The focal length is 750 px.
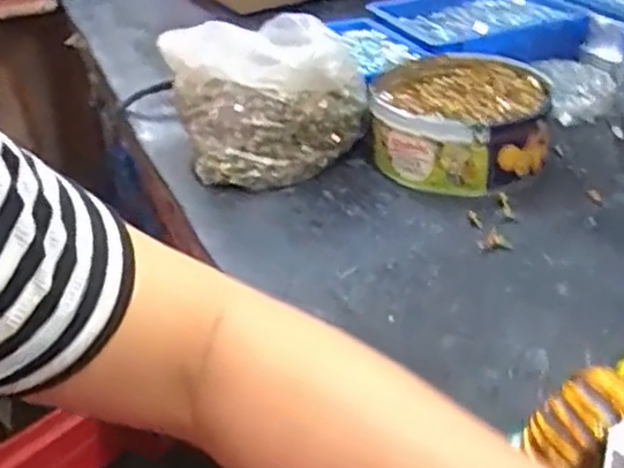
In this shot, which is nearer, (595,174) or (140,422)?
(140,422)

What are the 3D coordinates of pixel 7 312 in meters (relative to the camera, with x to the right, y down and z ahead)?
(-0.106, 0.027, 0.285)

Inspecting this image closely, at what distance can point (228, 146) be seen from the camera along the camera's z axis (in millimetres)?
599

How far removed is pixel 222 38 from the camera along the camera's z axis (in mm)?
578

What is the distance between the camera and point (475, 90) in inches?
24.50

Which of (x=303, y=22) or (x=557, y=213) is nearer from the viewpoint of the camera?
(x=557, y=213)

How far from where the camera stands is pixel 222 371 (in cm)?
32.2

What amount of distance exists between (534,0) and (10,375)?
701 mm

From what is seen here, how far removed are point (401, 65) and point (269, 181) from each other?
17.9 centimetres

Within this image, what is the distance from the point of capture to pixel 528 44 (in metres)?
0.76

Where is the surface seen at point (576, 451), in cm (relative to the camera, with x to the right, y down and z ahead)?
(10.9, 9.0, 30.0)

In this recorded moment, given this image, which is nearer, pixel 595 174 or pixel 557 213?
pixel 557 213

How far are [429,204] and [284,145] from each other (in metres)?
0.12

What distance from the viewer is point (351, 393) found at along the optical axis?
1.008 feet

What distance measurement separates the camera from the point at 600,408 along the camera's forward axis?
12.04 inches

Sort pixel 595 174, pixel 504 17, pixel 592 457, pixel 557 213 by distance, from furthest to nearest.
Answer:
pixel 504 17 > pixel 595 174 > pixel 557 213 > pixel 592 457

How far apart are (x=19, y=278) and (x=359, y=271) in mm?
256

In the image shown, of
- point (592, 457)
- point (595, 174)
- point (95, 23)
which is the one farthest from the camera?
point (95, 23)

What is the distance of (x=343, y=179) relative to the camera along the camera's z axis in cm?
59.9

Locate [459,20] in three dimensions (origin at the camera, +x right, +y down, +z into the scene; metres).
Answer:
(0.160, -0.233, 0.792)

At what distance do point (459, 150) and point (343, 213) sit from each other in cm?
9.9

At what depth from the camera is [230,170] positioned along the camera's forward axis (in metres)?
0.60

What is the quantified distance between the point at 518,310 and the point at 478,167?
13.6cm
